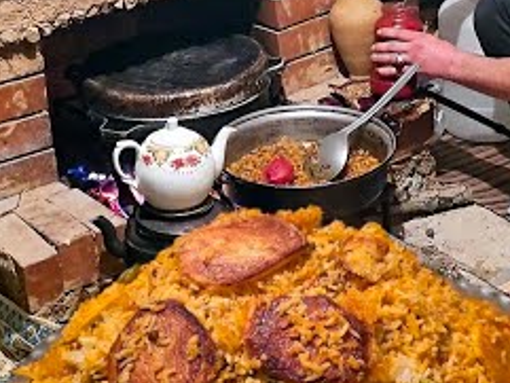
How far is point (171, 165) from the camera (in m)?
2.92
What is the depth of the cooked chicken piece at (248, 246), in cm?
250.6
